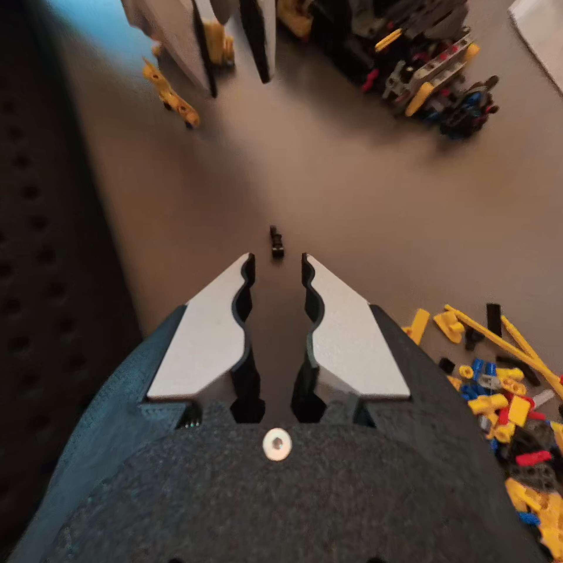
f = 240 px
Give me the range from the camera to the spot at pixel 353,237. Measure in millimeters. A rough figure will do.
180 millimetres
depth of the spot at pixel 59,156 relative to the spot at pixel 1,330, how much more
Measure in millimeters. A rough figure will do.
28 millimetres
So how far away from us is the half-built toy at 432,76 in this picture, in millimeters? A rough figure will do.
184 millimetres
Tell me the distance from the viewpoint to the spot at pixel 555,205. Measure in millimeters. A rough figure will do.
201 millimetres
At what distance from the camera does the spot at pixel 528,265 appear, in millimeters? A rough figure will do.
187 millimetres
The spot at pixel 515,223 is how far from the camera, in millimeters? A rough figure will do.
194 millimetres
